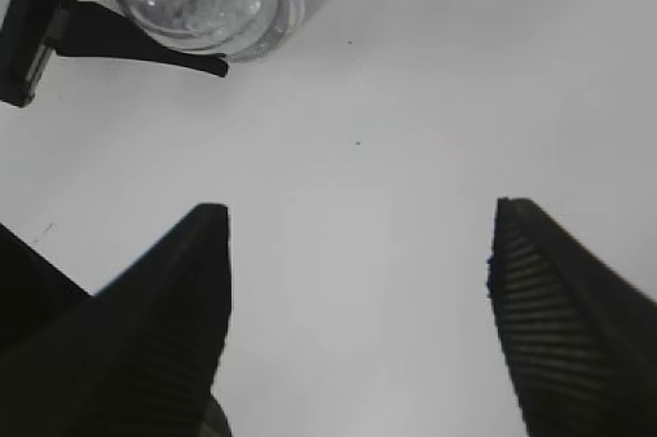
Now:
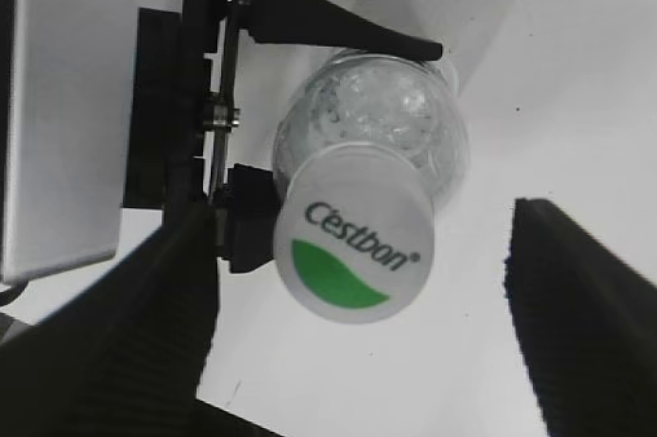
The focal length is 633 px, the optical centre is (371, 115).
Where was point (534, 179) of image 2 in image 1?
[345, 106]
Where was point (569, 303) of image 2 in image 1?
on the gripper
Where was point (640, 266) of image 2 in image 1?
[411, 200]
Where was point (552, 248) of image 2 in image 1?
on the gripper
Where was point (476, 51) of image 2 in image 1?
out of view
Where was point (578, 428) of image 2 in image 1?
on the gripper
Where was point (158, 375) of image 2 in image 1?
on the gripper
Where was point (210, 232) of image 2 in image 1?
on the gripper
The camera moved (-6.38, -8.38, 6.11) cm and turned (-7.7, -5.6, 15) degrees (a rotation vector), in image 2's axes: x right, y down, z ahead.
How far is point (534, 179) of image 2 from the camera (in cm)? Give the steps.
Same point in image 1: (345, 106)
Lens distortion: small
Without the rotation = (345, 106) rotated by (7.7, 5.6, -15) degrees = (394, 20)
Disparity in y = 20 - 179 = -159 px
Pixels from centre = 20 - 115 = -95 px
Depth = (focal length * move down - pixels from centre * move ahead) / disparity = (633 * (-8.38) - (-95) * 6.11) / (-159) = (-5304.54 - (-580.45)) / (-159) = -4724.09 / (-159) = 29.7 cm
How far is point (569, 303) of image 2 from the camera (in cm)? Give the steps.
Same point in image 1: it moves with the camera, so can't triangulate
Depth ≈ 9.1 cm
